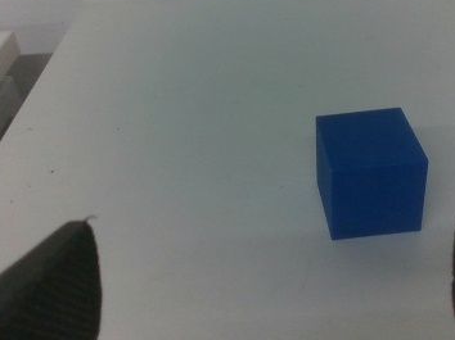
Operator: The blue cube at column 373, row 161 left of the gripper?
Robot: No.
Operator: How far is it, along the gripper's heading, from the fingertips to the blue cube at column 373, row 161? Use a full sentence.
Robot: In the pointing direction, the distance still to close between the jaws and the blue cube at column 373, row 161 is 16.3 centimetres.
